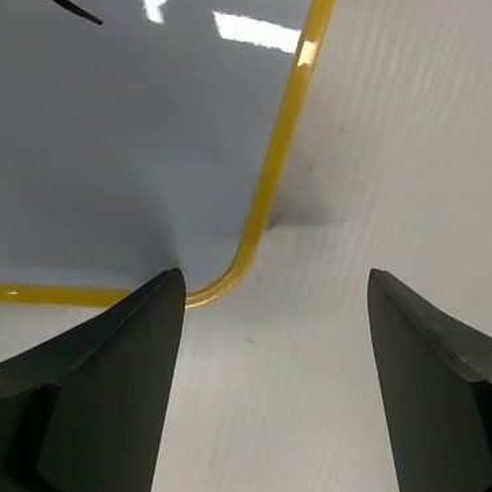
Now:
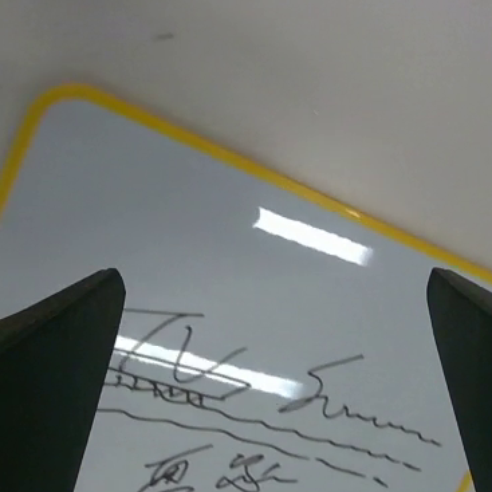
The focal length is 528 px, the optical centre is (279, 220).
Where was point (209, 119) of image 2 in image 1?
out of view
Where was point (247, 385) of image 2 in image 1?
out of view
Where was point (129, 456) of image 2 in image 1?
out of view
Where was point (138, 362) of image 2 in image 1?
out of view
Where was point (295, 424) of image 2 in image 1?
out of view
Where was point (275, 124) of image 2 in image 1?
out of view
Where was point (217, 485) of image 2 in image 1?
out of view
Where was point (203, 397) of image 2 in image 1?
out of view
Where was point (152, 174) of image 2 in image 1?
out of view
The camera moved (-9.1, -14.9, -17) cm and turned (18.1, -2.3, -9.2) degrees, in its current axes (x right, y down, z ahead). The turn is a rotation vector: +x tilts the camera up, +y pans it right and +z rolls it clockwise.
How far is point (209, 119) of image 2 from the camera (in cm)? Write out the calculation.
Same point in image 1: out of view, so can't triangulate
Estimated depth ≈ 23.7 cm
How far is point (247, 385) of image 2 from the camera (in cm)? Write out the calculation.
Same point in image 1: out of view, so can't triangulate
Estimated depth ≈ 26.8 cm
